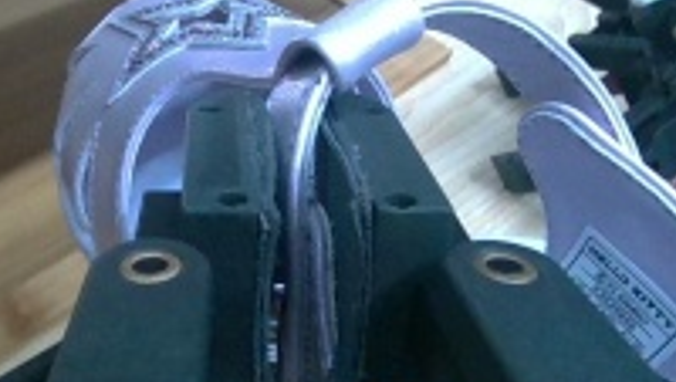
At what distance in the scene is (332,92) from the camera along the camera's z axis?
0.110 m

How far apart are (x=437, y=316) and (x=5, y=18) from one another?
0.391 m

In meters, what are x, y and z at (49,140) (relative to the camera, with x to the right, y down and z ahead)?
(-0.142, -0.025, 0.344)

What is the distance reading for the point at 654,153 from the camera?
376 mm

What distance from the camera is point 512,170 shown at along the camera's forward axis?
1.371ft

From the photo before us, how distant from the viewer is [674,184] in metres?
0.401

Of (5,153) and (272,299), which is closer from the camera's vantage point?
(272,299)

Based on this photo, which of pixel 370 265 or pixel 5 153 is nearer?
pixel 370 265

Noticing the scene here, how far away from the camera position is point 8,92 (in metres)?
0.358

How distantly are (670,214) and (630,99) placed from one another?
31.0 cm

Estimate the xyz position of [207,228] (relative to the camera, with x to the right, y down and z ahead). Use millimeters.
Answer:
(-14, 4, 79)

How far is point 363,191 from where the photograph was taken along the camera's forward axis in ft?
0.279

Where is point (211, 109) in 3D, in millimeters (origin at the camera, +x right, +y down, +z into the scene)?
(-19, -12, 105)

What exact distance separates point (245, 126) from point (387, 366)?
0.117 feet

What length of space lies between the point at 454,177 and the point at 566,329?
1.141ft

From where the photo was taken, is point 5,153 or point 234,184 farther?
point 5,153

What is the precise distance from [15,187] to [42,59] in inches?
3.68

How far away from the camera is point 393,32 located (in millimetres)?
111

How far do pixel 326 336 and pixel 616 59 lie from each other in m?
0.380

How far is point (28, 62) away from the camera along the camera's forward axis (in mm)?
375

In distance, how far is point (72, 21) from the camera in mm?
406
